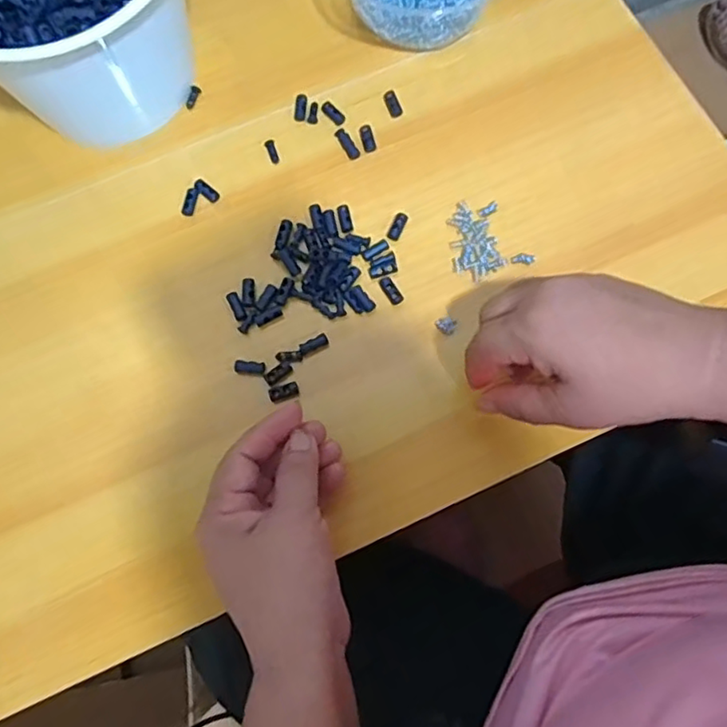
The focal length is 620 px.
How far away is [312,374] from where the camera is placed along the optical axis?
0.40 metres

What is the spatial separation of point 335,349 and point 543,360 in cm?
14.5

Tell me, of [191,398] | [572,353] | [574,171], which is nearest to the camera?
[572,353]

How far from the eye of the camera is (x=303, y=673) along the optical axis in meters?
0.29

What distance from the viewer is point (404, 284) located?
408 millimetres

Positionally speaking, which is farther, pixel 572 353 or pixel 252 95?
pixel 252 95

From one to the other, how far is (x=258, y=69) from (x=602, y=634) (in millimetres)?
434

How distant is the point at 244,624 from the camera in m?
0.30

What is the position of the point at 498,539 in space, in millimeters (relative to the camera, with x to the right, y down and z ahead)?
(171, 221, 798)

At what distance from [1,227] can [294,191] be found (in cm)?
20.8

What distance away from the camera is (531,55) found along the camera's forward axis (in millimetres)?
459

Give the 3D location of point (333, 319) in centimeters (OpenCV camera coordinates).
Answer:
(-2.0, -2.9, 40.3)

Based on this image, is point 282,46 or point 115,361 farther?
point 282,46

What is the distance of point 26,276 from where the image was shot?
423 mm

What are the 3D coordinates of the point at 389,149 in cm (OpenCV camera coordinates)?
(1.8, -15.1, 43.4)

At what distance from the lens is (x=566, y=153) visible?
1.423ft

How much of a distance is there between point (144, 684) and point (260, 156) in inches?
17.71

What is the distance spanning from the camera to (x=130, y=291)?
413 mm

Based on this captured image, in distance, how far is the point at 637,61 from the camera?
447 millimetres

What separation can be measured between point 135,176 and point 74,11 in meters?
0.12

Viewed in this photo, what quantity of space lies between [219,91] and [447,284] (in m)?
0.22

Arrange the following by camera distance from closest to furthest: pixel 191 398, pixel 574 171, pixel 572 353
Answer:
pixel 572 353 → pixel 191 398 → pixel 574 171

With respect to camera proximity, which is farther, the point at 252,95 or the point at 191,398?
the point at 252,95
